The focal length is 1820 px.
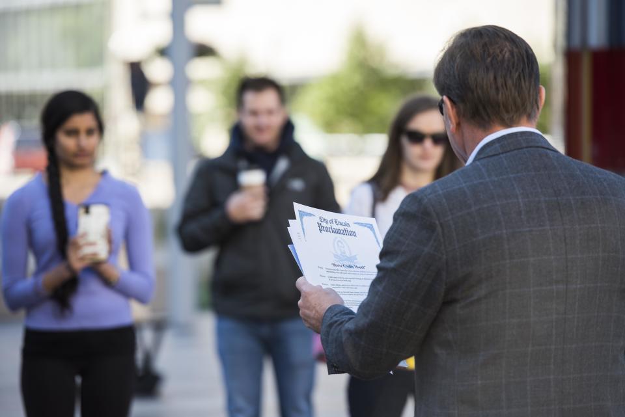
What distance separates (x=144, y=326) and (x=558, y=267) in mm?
14882

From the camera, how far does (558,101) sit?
11.3 meters

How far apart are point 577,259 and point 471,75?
490 millimetres

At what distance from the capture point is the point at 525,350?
13.4ft

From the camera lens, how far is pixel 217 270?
8922 mm

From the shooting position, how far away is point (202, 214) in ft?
30.0

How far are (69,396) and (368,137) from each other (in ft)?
213

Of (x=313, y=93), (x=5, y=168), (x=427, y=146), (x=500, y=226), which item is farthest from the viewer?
(x=313, y=93)

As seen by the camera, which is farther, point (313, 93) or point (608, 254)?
point (313, 93)

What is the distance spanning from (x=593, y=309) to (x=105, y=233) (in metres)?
3.12

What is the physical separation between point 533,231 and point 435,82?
1.87ft

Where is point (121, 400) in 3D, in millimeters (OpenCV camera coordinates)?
(-750, 754, 7133)

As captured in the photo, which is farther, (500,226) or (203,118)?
(203,118)

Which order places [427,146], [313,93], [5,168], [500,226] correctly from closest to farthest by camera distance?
[500,226], [427,146], [5,168], [313,93]

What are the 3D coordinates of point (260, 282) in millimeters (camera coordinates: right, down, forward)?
(-246, 353, 8648)

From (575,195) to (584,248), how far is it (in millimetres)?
126

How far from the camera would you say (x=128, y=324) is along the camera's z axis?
7.39m

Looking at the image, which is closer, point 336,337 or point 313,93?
point 336,337

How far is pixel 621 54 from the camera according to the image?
10.4 metres

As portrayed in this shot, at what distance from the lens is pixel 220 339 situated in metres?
8.76

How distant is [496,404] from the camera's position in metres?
4.09

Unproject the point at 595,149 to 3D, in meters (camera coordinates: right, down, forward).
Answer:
(1.64, -0.34, 10.55)

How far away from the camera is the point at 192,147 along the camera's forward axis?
1917cm
